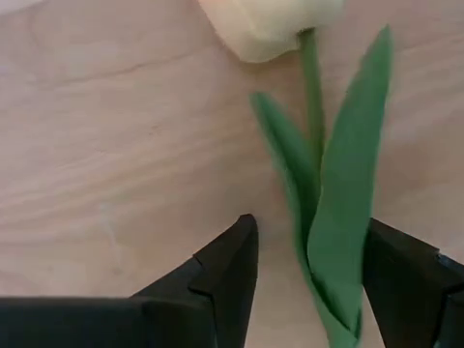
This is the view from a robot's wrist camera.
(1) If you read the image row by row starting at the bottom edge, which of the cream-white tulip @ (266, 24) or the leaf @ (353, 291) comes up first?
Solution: the leaf
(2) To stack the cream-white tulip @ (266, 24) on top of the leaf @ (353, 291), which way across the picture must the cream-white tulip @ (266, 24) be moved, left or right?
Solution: right
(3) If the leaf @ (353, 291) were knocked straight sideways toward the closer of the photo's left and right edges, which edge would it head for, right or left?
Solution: right
